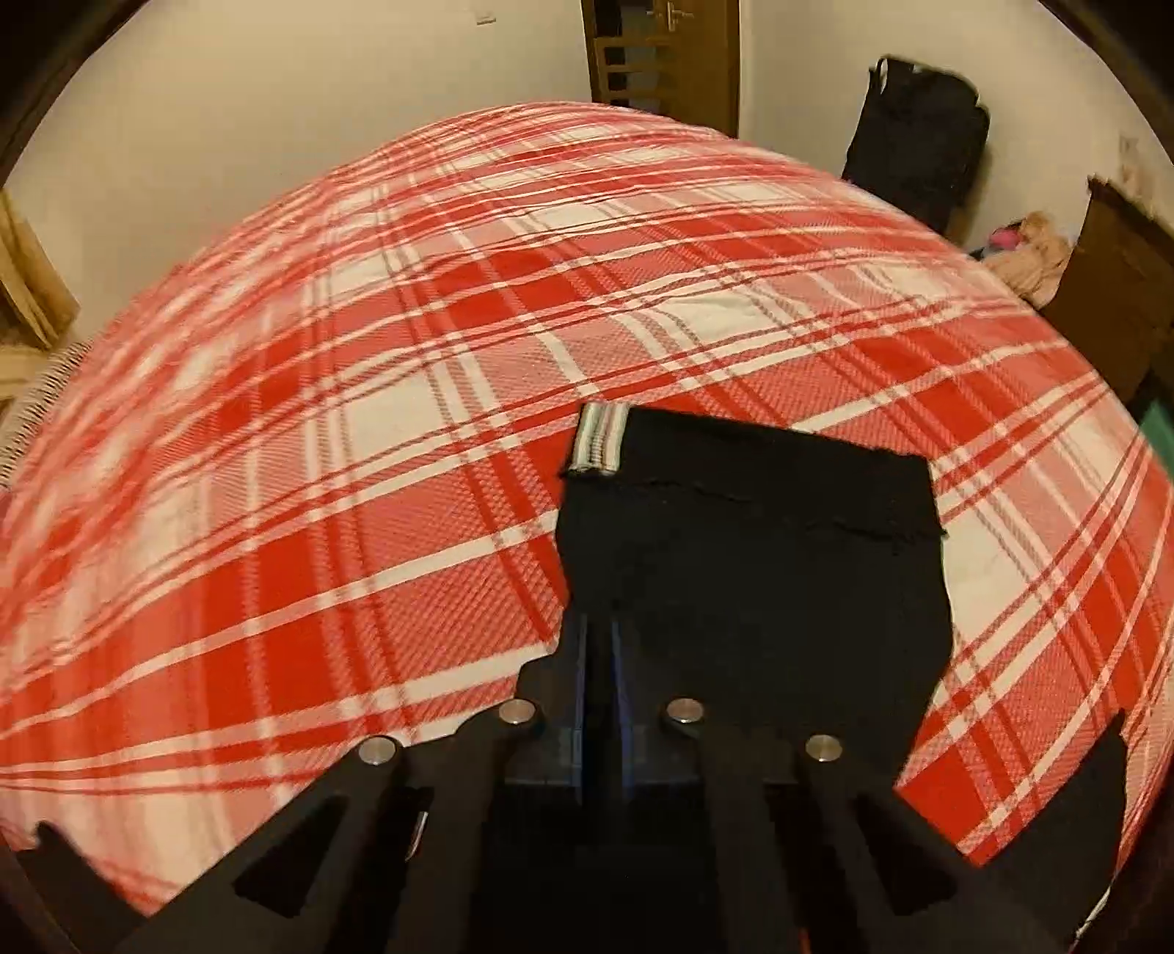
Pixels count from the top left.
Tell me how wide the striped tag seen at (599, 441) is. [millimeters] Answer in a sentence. The width of the striped tag seen at (599, 441) is 17 millimeters.
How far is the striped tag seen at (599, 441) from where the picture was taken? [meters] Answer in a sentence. The striped tag seen at (599, 441) has a depth from the camera of 0.157 meters.
